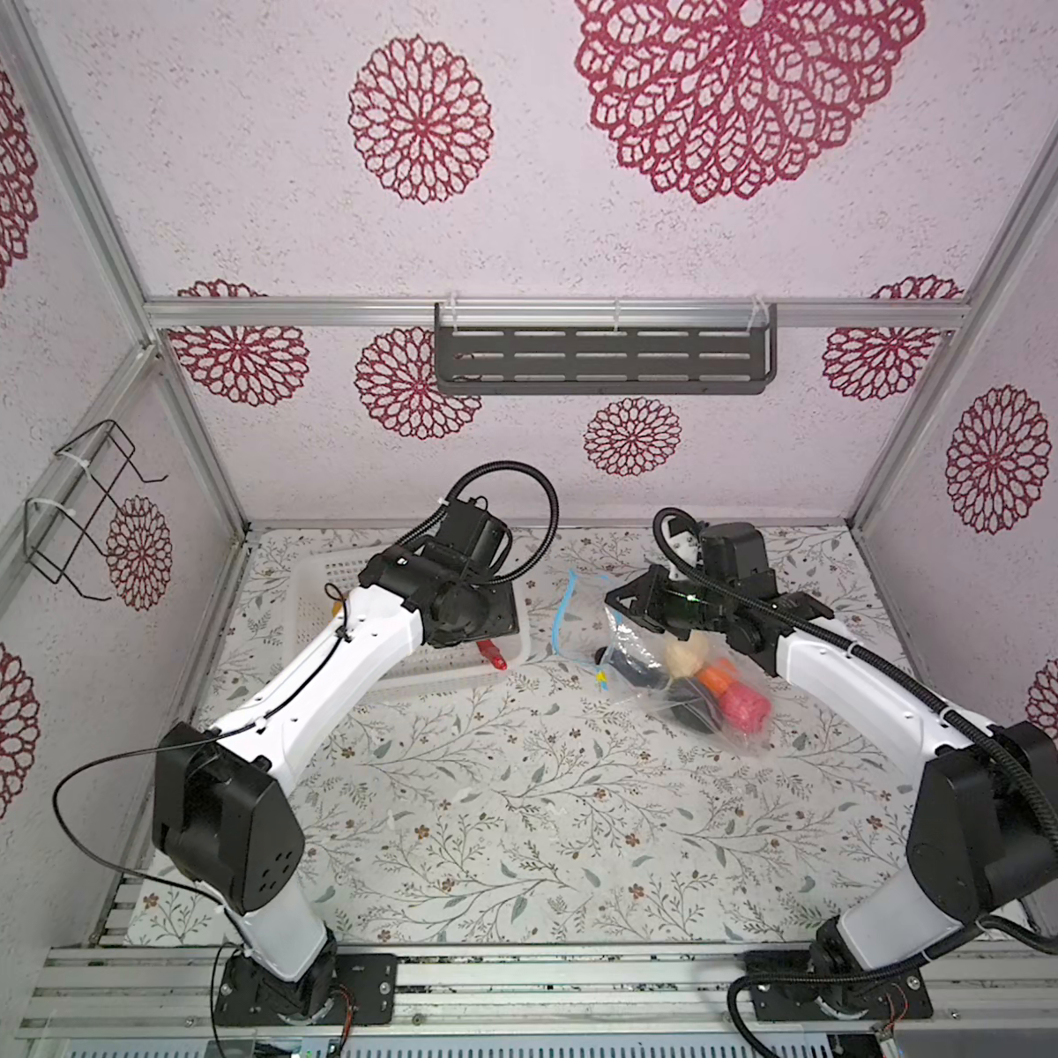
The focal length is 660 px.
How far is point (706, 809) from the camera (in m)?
0.895
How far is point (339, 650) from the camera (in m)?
0.515
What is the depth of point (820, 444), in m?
1.153
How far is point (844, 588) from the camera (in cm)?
113.9
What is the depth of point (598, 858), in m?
0.855
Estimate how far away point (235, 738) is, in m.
0.458
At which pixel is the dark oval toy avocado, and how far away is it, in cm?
(697, 718), 88.2 cm
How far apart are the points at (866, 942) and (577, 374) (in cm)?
76.6
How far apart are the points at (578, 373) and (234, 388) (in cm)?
55.4
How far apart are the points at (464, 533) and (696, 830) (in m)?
0.533
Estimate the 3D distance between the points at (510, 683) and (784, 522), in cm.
64.3
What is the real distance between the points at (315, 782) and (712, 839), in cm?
54.8
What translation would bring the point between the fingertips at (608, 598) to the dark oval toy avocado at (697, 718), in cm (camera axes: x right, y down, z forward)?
12.2, 16.2, 2.0
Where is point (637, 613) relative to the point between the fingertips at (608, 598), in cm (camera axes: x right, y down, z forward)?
1.9, 1.6, -10.3
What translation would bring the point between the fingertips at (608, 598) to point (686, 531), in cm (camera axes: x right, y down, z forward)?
8.5, -8.2, -6.6
